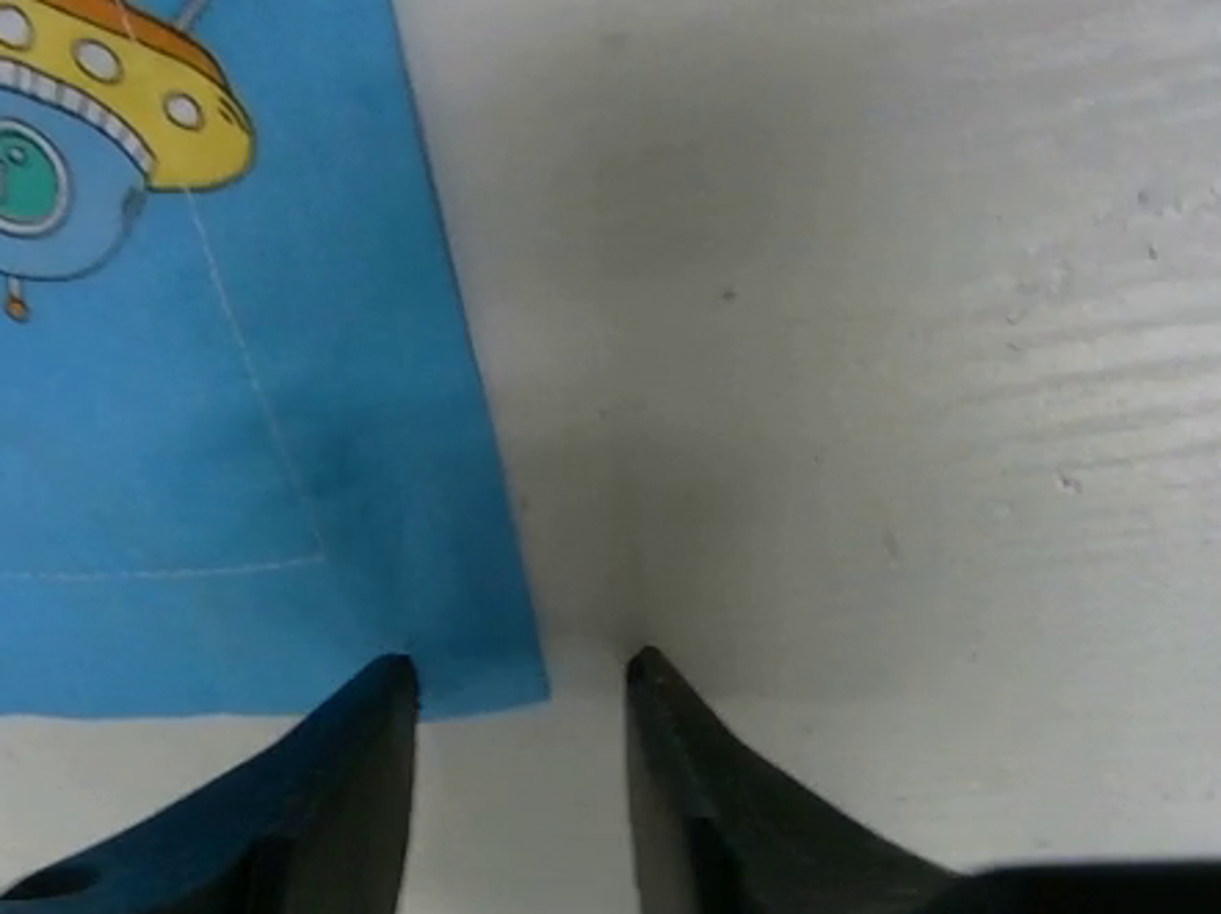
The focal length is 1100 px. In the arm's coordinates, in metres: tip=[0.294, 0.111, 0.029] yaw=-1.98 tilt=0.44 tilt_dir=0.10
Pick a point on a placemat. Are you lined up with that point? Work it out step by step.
Placemat: pixel (84, 412)
Spot straight below the gripper: (526, 658)
Error right in the picture ≈ -0.059 m
Error up in the picture ≈ 0.033 m
Picture right, in the arm's axes = (cos(yaw), sin(yaw)) = (cos(-1.98), sin(-1.98)) = (-0.398, -0.917)
Picture up, in the arm's axes = (-sin(yaw), cos(yaw)) = (0.917, -0.398)
Move = error right · picture right + error up · picture up = -0.059 · (-0.398, -0.917) + 0.033 · (0.917, -0.398) = (0.054, 0.041) m
Goal = tip + move = (0.294, 0.111) + (0.054, 0.041) = (0.348, 0.152) m
Distance to move = √(0.054² + 0.041²) = 0.068 m
Lined up (within 0.02 m)? 0.068 ≥ 0.02, so no
